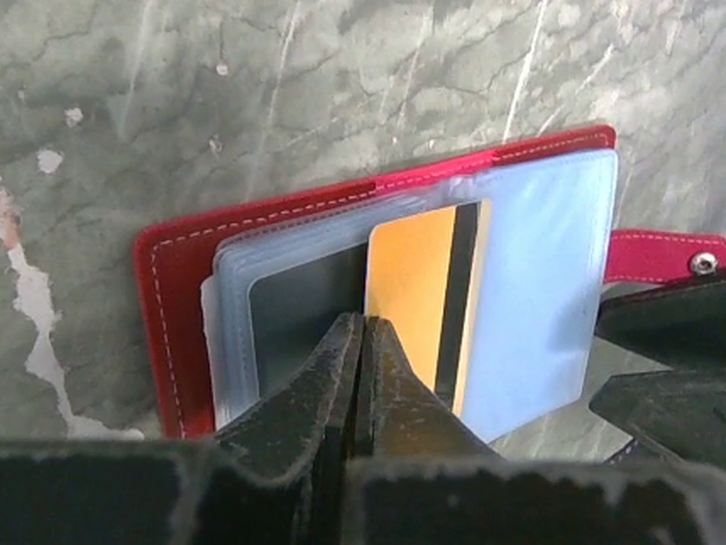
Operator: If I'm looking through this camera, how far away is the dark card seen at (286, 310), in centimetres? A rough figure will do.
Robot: 14 centimetres
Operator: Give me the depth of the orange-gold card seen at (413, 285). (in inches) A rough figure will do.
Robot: 6 inches
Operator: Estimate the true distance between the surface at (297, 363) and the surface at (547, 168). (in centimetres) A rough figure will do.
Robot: 9 centimetres
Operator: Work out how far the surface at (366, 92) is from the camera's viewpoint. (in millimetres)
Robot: 152 millimetres
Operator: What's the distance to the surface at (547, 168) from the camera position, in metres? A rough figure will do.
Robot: 0.19 metres
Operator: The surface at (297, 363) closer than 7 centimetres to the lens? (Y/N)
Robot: N
